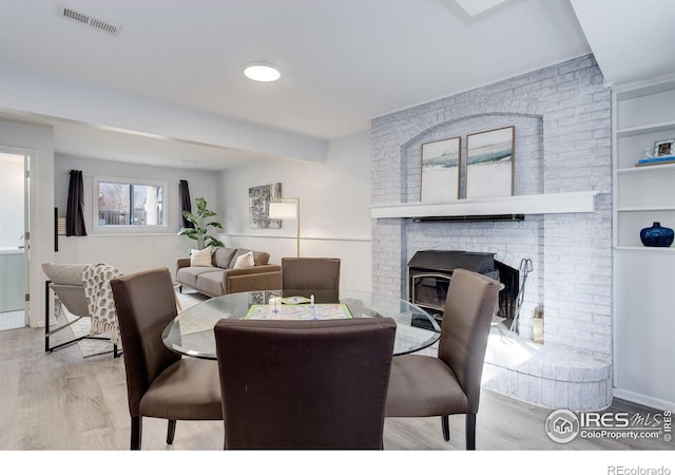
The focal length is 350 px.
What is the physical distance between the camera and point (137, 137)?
15.3 feet

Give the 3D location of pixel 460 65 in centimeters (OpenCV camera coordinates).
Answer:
(93, -129, 268)

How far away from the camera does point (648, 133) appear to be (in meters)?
2.41

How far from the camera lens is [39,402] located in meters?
2.33

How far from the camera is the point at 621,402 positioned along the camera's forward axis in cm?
236

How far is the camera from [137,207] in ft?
22.3

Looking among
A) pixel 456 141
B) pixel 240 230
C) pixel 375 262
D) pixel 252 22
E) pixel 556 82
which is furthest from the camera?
pixel 240 230

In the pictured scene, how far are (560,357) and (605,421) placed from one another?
1.35 feet

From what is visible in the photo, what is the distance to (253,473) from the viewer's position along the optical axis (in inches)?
30.1

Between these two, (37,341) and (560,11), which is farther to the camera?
(37,341)

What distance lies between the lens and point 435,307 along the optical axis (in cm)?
327

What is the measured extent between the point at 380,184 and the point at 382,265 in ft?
2.87

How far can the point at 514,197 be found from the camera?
9.06 feet

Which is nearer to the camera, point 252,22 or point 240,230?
point 252,22

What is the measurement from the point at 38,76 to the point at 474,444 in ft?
12.7

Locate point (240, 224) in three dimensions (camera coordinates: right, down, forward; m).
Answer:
(-1.88, -0.26, 6.90)

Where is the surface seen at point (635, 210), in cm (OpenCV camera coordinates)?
(199, -18, 236)

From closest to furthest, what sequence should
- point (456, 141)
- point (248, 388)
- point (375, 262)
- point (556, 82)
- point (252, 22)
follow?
point (248, 388) < point (252, 22) < point (556, 82) < point (456, 141) < point (375, 262)

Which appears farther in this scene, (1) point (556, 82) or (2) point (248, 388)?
(1) point (556, 82)

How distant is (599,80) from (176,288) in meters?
6.37

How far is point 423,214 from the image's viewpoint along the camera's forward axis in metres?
3.37

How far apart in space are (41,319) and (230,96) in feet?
11.0

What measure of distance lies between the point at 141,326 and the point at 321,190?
3753mm
